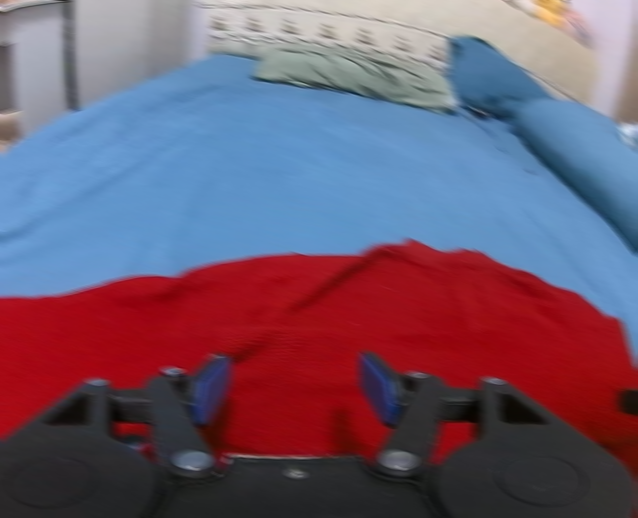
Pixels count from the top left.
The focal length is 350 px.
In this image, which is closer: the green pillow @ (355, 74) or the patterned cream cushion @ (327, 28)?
The green pillow.
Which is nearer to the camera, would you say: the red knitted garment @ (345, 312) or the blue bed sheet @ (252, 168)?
The red knitted garment.
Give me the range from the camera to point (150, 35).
108.8cm.
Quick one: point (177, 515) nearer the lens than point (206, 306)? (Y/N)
Y.
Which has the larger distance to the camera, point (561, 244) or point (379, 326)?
Point (561, 244).
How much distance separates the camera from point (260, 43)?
125.3cm.
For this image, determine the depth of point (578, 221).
53.6cm.
